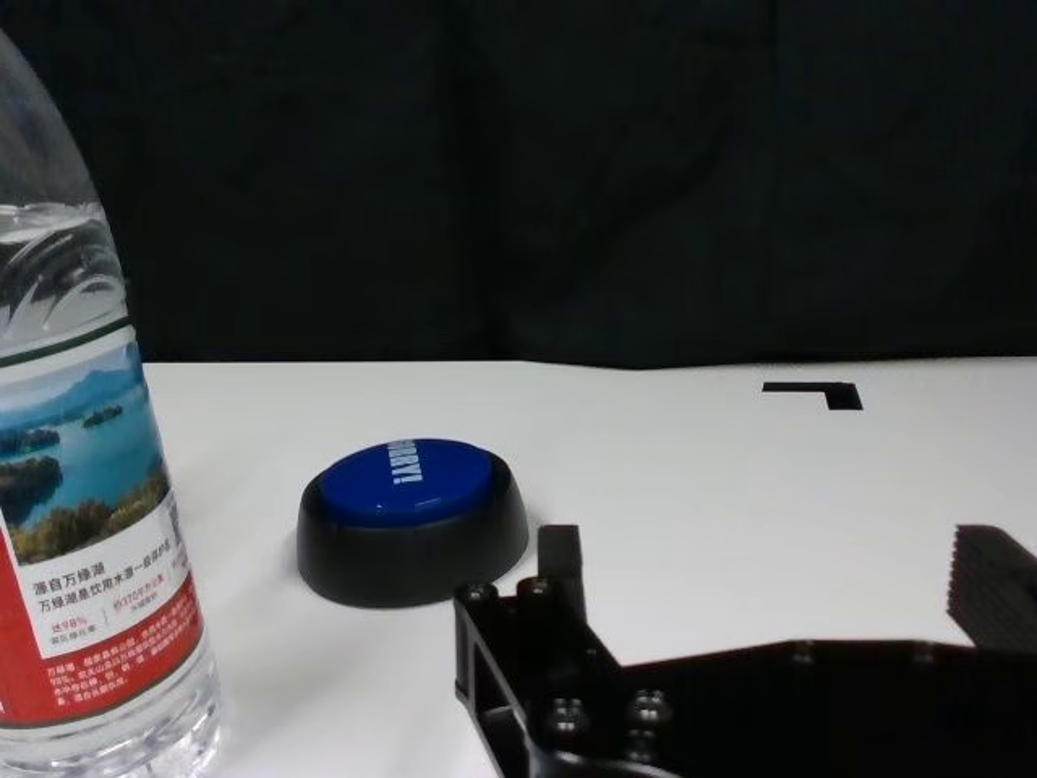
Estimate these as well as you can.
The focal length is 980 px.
- Planning a pinch grasp on the button near (409, 509): how wide is it? Roughly is fine. Use a full sentence.
- Edge to edge, the button near (409, 509) spans 0.08 m.
- Please report the distance between the lens and the bottle near (81, 485). Roughly is fine. Use a full sentence.
- The bottle near (81, 485) lies at roughly 0.22 m from the camera.
- For this image, determine the depth of the button near (409, 509). Roughly is fine. Use a full sentence.
- The camera sees the button near (409, 509) at a depth of 0.34 m.
